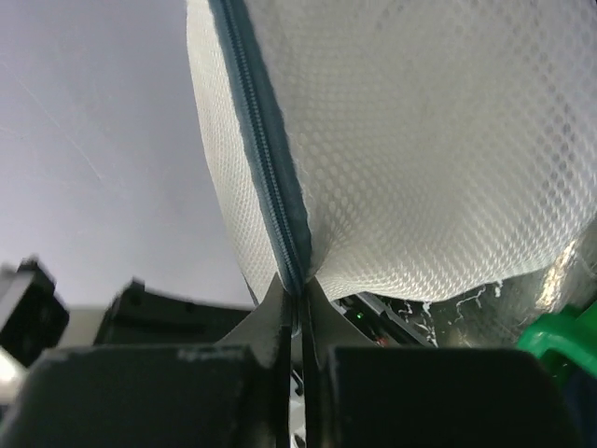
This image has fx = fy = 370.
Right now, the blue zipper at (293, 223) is 4.3 cm from the gripper tips.
